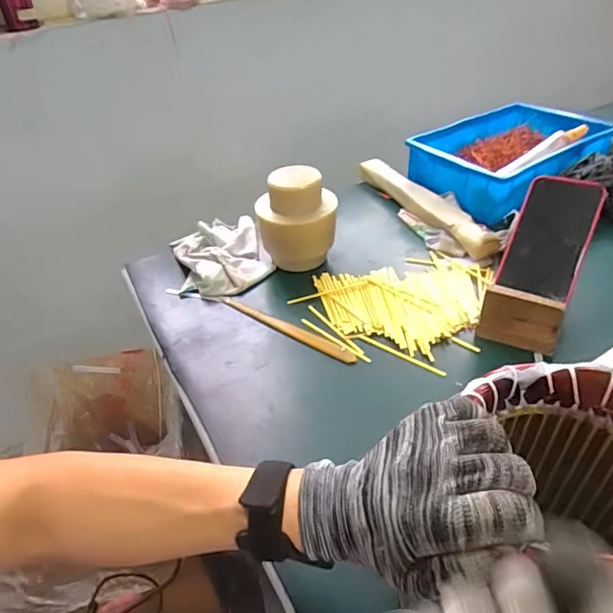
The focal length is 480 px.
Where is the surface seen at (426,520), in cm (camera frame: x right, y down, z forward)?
(5.3, 9.8, 21.8)

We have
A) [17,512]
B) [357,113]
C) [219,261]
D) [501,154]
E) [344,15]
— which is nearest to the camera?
[17,512]

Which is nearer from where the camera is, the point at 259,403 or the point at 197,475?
the point at 197,475

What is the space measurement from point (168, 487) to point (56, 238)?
1593 millimetres

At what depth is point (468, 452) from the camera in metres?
0.231

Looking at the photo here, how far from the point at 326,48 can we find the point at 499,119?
0.728m

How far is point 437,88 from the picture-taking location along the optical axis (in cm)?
164.6

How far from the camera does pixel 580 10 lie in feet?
4.931

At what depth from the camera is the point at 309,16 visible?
1255 mm

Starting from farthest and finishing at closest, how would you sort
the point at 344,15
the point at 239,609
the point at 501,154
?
the point at 344,15 → the point at 239,609 → the point at 501,154

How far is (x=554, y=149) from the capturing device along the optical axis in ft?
2.486

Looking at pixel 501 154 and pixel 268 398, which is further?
pixel 501 154

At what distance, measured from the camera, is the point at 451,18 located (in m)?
1.433

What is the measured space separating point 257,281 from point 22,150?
1.339m

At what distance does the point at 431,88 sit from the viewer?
163.9cm

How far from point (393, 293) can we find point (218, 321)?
226 mm

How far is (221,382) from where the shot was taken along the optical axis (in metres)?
0.529

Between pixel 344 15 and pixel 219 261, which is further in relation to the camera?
pixel 344 15

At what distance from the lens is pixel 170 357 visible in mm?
566

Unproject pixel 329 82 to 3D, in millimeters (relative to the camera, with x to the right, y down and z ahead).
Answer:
(64, -682, 1534)

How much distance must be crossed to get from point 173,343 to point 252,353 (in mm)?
105

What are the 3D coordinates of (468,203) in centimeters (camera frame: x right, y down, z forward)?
(24.1, -15.2, 76.1)

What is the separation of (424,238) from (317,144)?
3.583ft
